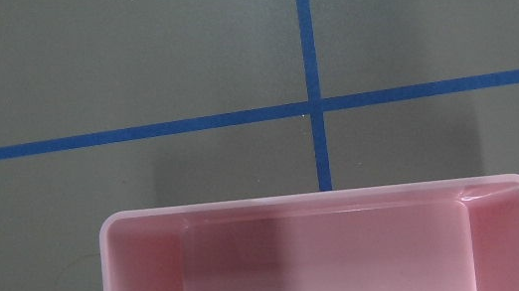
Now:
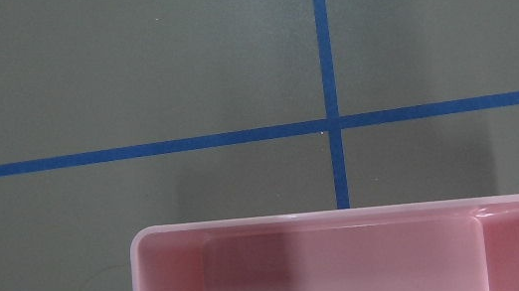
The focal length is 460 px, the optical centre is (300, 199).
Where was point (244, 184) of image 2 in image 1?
[223, 169]
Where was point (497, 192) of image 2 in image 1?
[483, 173]
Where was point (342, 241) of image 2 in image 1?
[325, 227]
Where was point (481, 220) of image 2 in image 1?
[467, 204]
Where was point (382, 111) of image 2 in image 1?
[365, 93]
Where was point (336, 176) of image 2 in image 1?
[319, 160]
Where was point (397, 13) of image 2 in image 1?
out of view
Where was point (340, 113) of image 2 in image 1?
[322, 95]
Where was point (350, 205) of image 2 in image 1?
[333, 188]
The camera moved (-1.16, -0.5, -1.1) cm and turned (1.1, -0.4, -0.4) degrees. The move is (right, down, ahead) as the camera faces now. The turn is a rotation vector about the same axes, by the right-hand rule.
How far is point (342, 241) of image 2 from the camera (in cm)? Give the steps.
Match in image 1: (325, 227)
Lens distortion: small
Corrected for the turn = (325, 227) rotated by (-1.1, 0.4, 0.4) degrees = (328, 236)
Shift in x = 328 - 342 = -14 px
Pixels from centre = 328 - 300 = 28 px
Depth = (focal length · move right - pixels from centre · move ahead) / shift = (460 · (-1.16) - 28 · (-1.1)) / (-14) = (-533.6 - (-30.8)) / (-14) = -502.8 / (-14) = 35.9 cm
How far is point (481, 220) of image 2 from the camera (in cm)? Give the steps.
Match in image 1: (467, 204)
Lens distortion: small
Corrected for the turn = (467, 204) rotated by (-1.1, 0.4, 0.4) degrees = (471, 214)
Shift in x = 471 - 481 = -10 px
Pixels from centre = 471 - 300 = 171 px
Depth = (focal length · move right - pixels from centre · move ahead) / shift = (460 · (-1.16) - 171 · (-1.1)) / (-10) = (-533.6 - (-188.1)) / (-10) = -345.5 / (-10) = 34.5 cm
